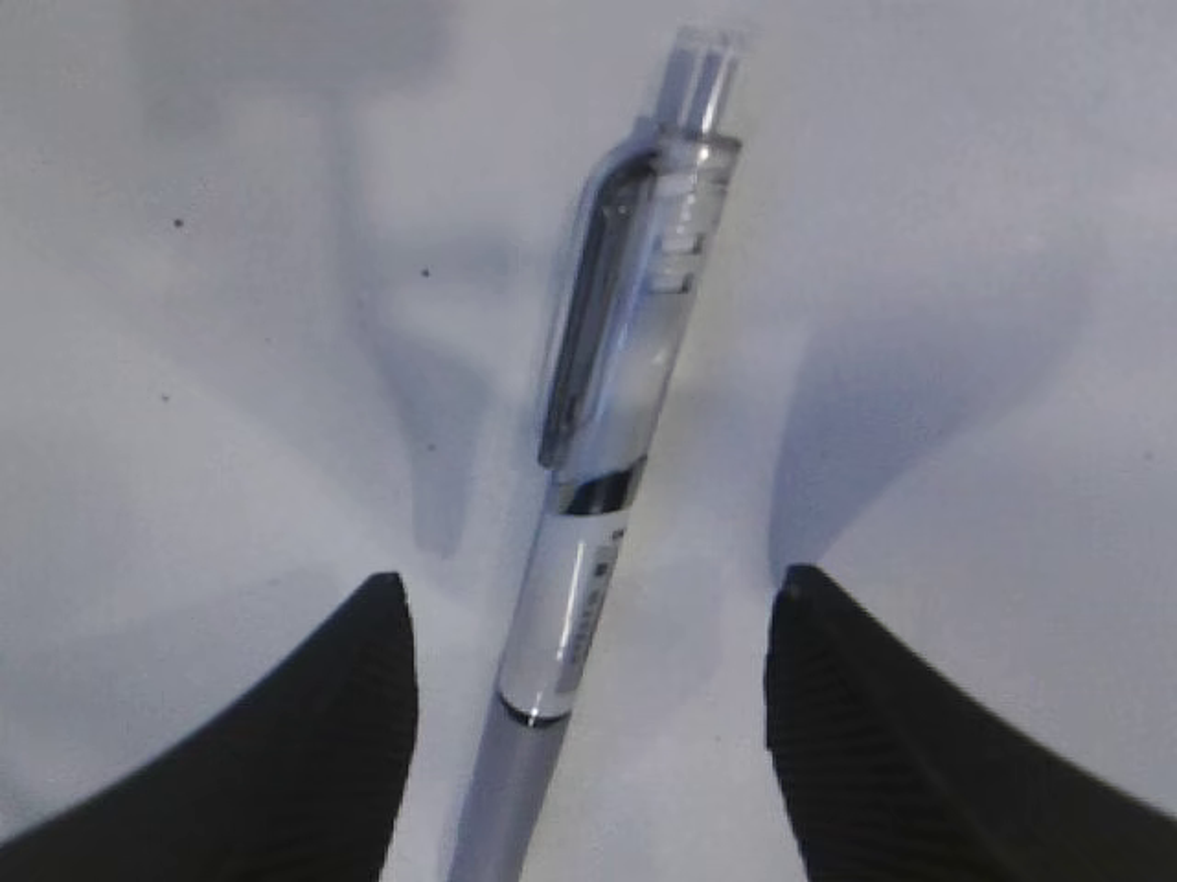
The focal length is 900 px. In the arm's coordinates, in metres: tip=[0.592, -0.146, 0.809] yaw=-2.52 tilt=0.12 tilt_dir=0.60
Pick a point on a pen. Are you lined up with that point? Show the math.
Pen: at (617, 443)
Where the gripper would land: (586, 577)
Gap right in the image ~ 0.003 m
Gap up in the image ~ 0.020 m
Image right, in the arm's axes = (cos(yaw), sin(yaw)) = (cos(-2.52), sin(-2.52)) = (-0.813, -0.582)
Image up, in the arm's axes = (-sin(yaw), cos(yaw)) = (0.582, -0.813)
Move = gap right * image right + gap up * image up = 0.003 * (-0.813, -0.582) + 0.020 * (0.582, -0.813) = (0.009, -0.018) m
Target = tip + move = (0.592, -0.146) + (0.009, -0.018) = (0.601, -0.164) m
Distance to move = sqrt(0.009**2 + (-0.018)**2) = 0.02012 m
Lined up (within 0.02 m)? 0.02012 >= 0.02, so no
